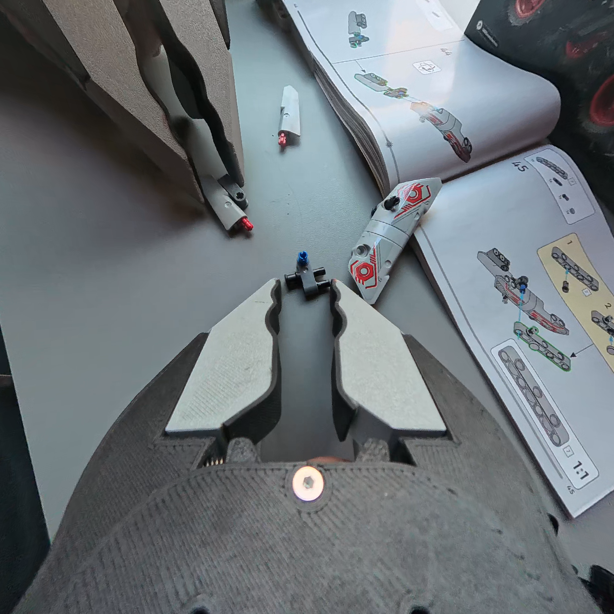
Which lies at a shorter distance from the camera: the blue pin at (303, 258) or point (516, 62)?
the blue pin at (303, 258)

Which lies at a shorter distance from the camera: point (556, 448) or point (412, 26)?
point (556, 448)

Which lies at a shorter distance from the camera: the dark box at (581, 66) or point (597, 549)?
point (597, 549)

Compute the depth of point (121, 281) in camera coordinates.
around 0.151 m

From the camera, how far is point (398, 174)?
around 0.156 m

